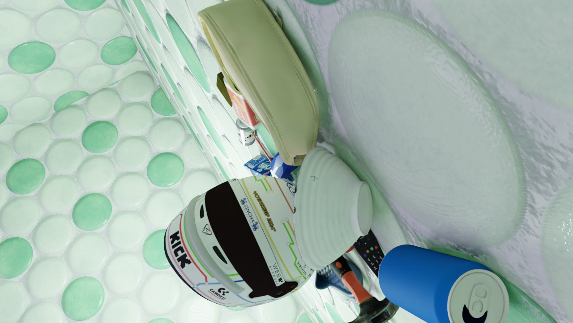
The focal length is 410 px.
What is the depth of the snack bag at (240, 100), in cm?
88.7
